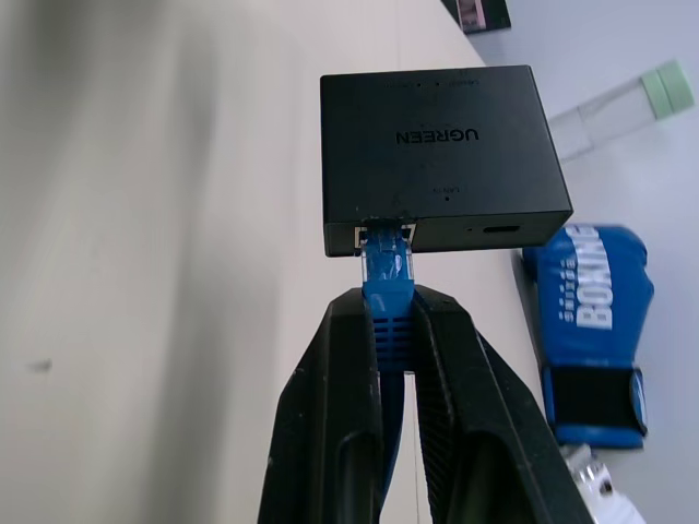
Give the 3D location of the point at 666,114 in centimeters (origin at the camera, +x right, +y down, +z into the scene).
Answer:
(53.5, -24.2, 72.3)

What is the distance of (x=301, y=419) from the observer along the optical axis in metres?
0.064

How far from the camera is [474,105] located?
0.112 m

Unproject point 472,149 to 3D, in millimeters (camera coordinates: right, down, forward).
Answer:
(31, -27, 106)

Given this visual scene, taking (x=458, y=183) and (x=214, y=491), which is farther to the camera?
(x=214, y=491)

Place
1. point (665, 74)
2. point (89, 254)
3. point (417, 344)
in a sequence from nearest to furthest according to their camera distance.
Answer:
point (417, 344) < point (89, 254) < point (665, 74)

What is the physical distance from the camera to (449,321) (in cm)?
7.6

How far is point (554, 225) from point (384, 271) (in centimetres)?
4.5

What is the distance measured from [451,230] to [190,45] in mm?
181

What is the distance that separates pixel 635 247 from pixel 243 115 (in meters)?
0.643

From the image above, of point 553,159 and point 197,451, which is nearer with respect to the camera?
point 553,159

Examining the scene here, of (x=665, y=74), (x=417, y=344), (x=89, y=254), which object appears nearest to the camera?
(x=417, y=344)

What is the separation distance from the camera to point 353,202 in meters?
0.098

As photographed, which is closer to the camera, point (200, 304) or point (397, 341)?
point (397, 341)

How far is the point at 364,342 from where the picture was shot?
71 millimetres

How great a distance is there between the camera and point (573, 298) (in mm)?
638

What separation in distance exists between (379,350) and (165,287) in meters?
0.112

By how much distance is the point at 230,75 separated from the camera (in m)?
0.233

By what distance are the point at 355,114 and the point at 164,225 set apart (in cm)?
10.3

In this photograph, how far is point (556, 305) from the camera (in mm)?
645

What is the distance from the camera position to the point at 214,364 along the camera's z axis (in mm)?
175

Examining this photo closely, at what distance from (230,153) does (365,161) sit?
13.3 centimetres

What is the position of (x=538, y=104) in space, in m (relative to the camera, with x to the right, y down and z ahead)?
(0.051, -0.041, 0.114)
